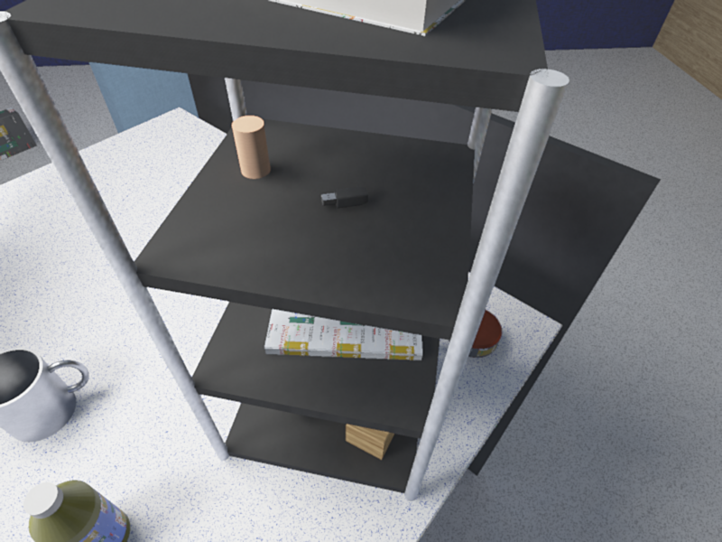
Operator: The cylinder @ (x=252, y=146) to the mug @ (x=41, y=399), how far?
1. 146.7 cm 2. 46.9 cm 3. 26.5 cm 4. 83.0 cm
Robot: 2. 46.9 cm
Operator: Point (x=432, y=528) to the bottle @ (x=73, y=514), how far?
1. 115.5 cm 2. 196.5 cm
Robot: 1. 115.5 cm
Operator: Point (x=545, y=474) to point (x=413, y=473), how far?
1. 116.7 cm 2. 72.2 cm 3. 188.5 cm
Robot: 1. 116.7 cm
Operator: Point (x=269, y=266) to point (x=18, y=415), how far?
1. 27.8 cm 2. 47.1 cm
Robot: 2. 47.1 cm
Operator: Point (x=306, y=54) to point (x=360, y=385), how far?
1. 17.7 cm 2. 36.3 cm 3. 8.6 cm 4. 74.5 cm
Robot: 2. 36.3 cm
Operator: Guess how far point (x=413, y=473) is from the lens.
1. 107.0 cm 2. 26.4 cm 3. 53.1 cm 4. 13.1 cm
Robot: 3. 53.1 cm
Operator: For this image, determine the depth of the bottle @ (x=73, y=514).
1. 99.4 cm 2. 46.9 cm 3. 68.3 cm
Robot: 2. 46.9 cm
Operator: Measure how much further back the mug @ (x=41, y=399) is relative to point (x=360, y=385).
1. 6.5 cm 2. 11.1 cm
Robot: 2. 11.1 cm
